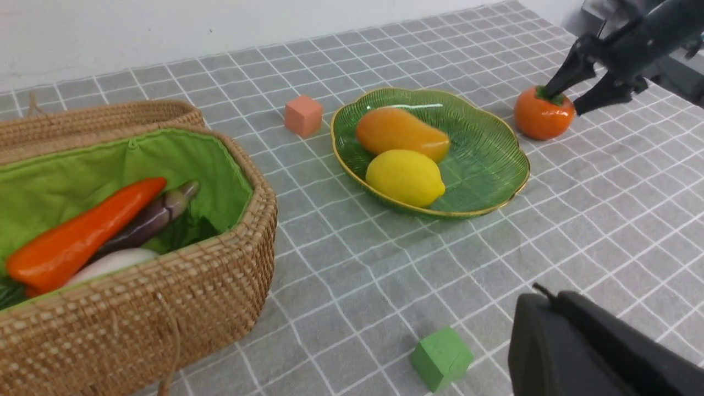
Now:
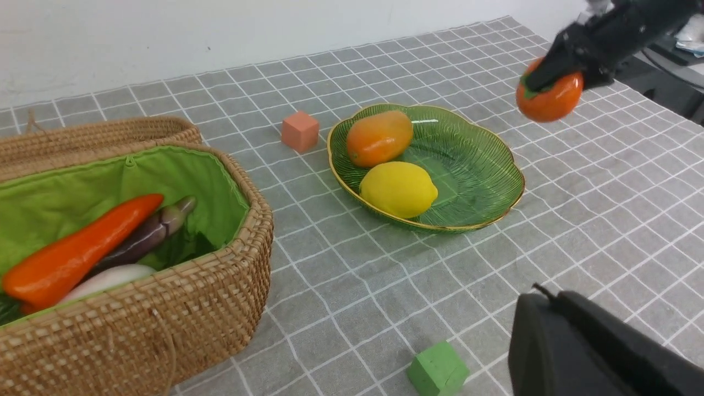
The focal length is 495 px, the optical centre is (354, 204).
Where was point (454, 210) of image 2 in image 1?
[458, 196]
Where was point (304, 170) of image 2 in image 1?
[307, 154]
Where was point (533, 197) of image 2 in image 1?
[538, 182]
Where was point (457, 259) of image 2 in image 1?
[461, 246]
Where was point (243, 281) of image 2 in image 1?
[248, 266]
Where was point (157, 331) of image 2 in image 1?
[161, 315]
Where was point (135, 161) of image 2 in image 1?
[137, 144]
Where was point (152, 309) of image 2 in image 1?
[156, 293]
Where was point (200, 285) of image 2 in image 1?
[204, 269]
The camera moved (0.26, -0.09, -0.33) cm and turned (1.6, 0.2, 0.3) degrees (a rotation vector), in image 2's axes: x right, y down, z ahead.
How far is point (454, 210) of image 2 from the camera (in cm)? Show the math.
Match in image 1: (458, 196)
Lens distortion: small
Without the rotation = (458, 196) rotated by (-1.6, -0.2, -0.3) degrees = (456, 209)
Shift in x = 456 - 454 = 2 px, too small to triangulate
Estimated depth ~ 62.7 cm
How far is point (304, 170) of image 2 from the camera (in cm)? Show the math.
Match in image 1: (307, 154)
Lens distortion: small
Without the rotation = (307, 154) rotated by (-1.6, -0.2, -0.3) degrees = (305, 168)
Shift in y = 168 - 170 = -2 px, too small to triangulate
Estimated depth ~ 63.9 cm
